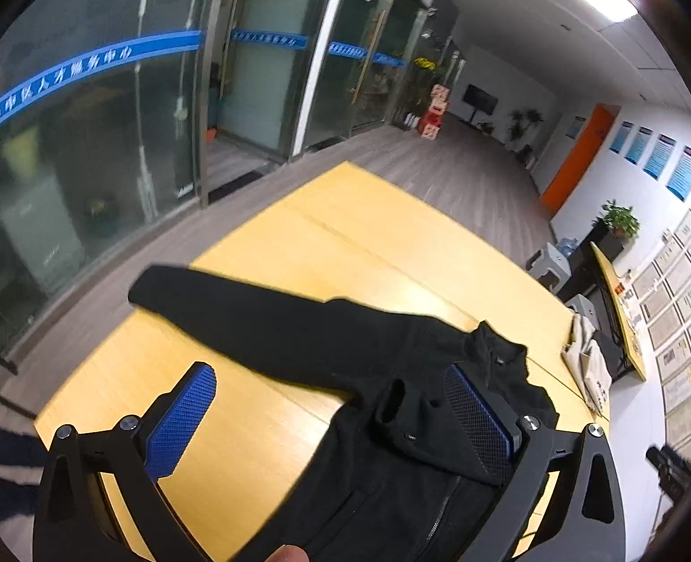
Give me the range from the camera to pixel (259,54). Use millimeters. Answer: 1590 millimeters
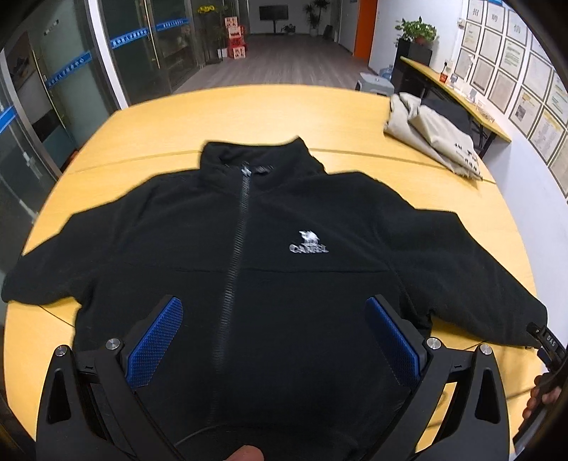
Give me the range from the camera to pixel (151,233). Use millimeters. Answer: 308 millimeters
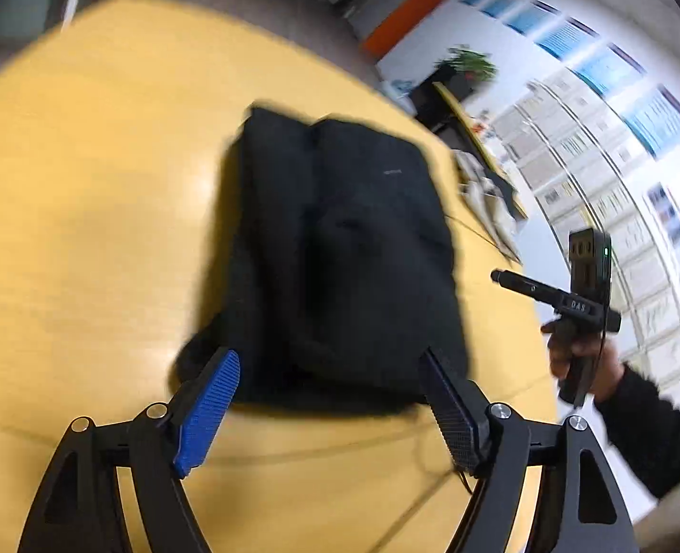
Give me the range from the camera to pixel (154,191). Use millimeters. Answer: 213 millimeters
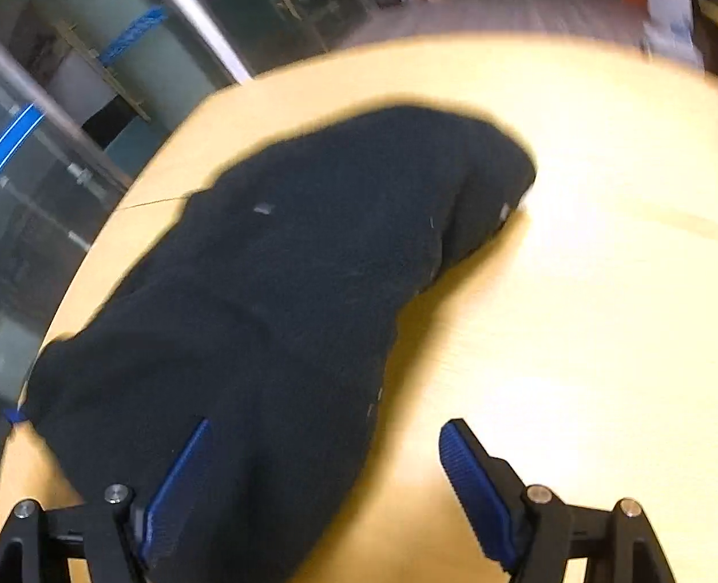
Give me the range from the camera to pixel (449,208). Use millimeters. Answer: 198 millimeters
